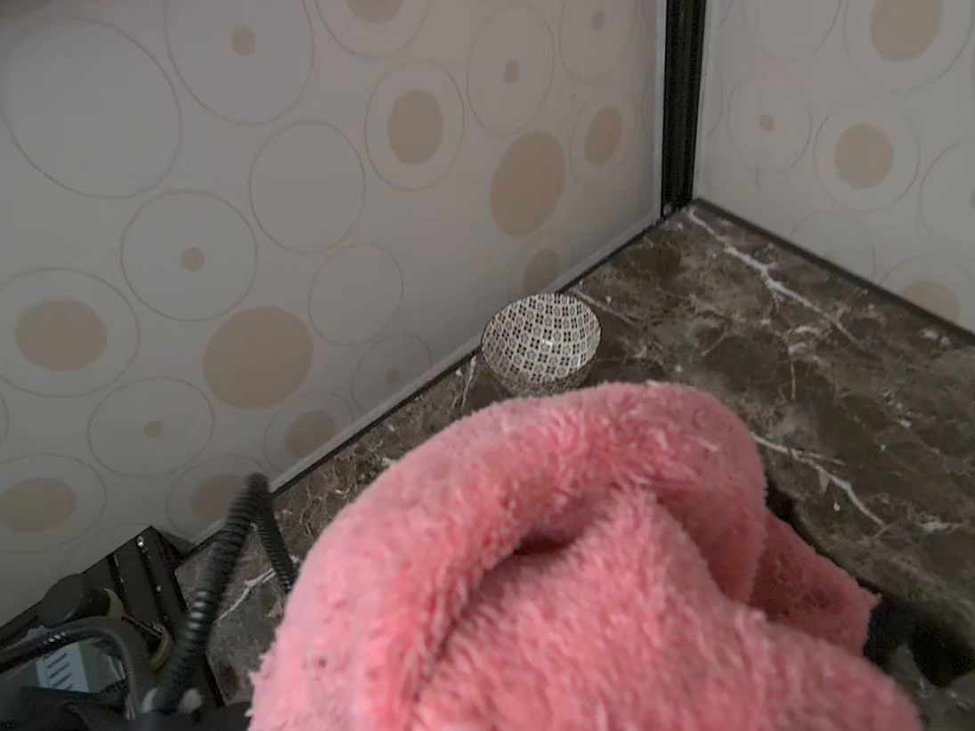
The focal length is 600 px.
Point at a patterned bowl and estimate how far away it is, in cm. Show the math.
Pixel: (539, 342)
Endpoints: (481, 344), (599, 344)
Apparent span = 599 - 481 = 118 px
True span ~ 11.8 cm
Depth = focal length * true span / apparent span = 600 * 11.8 / 118 = 60.0 cm
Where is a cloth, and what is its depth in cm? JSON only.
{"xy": [567, 657], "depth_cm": 6.8}
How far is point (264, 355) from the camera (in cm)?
57.7
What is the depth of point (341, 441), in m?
0.698
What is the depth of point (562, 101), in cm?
62.8
